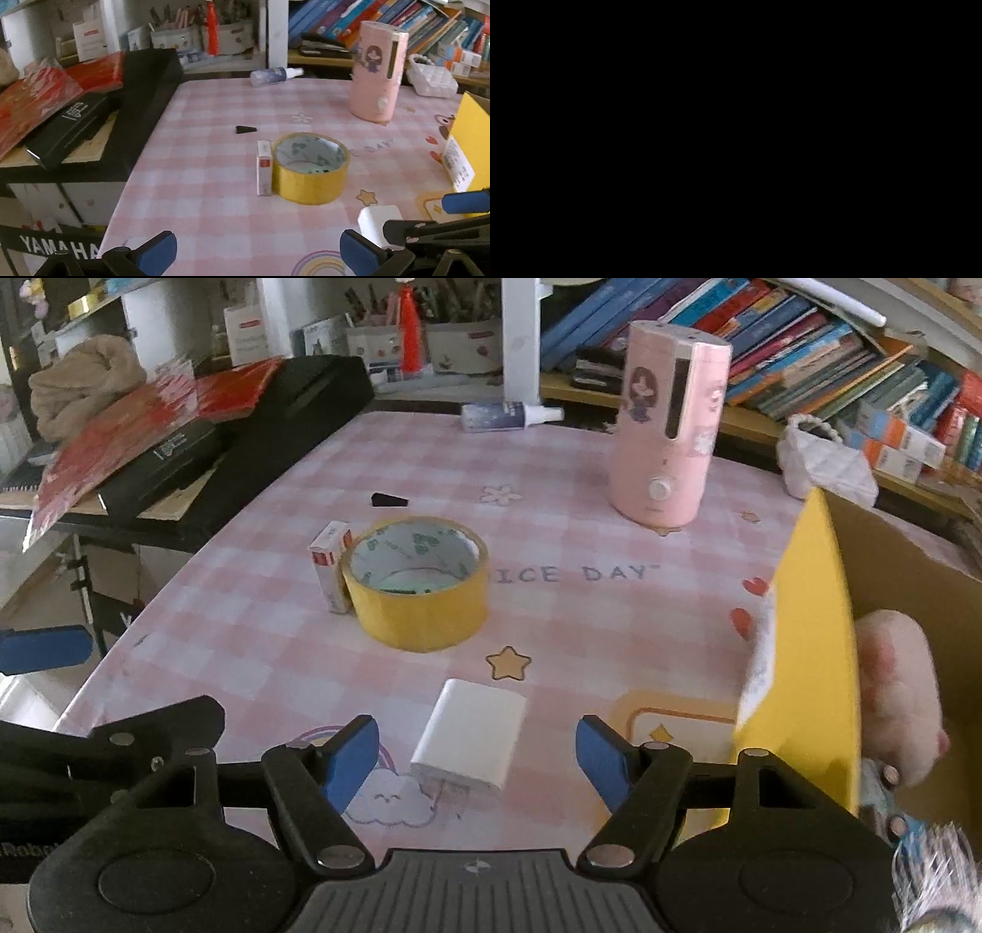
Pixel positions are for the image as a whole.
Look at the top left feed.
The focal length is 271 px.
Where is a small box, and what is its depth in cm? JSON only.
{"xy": [264, 167], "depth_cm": 27.9}
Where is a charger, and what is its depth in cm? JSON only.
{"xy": [376, 222], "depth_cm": 24.0}
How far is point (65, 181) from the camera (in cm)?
35.4
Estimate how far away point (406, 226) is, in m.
0.16
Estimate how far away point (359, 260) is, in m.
0.11
